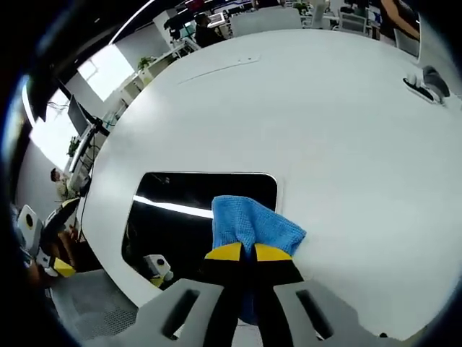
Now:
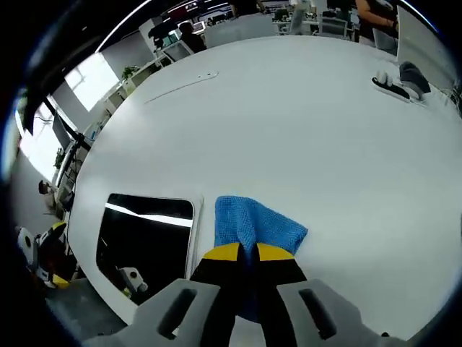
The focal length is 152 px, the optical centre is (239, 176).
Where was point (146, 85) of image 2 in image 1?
[170, 70]
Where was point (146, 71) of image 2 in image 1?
[163, 61]
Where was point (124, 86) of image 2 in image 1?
[140, 76]
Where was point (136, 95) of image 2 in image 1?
[160, 80]
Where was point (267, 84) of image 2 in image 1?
[313, 72]
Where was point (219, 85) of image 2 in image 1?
[263, 69]
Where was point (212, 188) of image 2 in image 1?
[286, 161]
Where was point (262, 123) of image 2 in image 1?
[321, 106]
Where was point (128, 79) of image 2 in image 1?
[145, 69]
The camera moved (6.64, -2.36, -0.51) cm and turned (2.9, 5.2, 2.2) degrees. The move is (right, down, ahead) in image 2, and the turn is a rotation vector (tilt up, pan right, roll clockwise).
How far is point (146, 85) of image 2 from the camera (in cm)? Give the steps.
Same point in image 1: (170, 70)
Lens distortion: too large to triangulate
Estimated depth: about 60.9 cm
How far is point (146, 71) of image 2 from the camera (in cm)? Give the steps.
Same point in image 1: (163, 61)
Lens distortion: too large to triangulate
Estimated depth: about 268.7 cm
